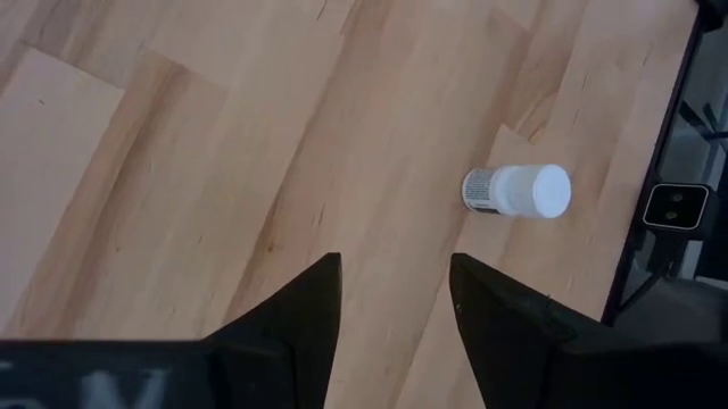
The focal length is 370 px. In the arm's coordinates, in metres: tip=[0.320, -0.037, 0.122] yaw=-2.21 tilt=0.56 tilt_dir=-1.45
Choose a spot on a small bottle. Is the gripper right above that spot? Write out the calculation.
Small bottle: at (512, 191)
Where the gripper would land: (295, 243)
Gap right in the image ≈ 0.129 m
Gap up in the image ≈ 0.032 m
Image right, in the arm's axes = (cos(yaw), sin(yaw)) = (cos(-2.21), sin(-2.21)) = (-0.597, -0.803)
Image up, in the arm's axes = (-sin(yaw), cos(yaw)) = (0.803, -0.597)
Move = gap right × image right + gap up × image up = 0.129 × (-0.597, -0.803) + 0.032 × (0.803, -0.597) = (-0.051, -0.123) m
Target = tip + move = (0.320, -0.037) + (-0.051, -0.123) = (0.269, -0.160) m
Length of the move = √((-0.051)² + (-0.123)²) = 0.133 m
Lined up (within 0.02 m)? 0.133 ≥ 0.02, so no
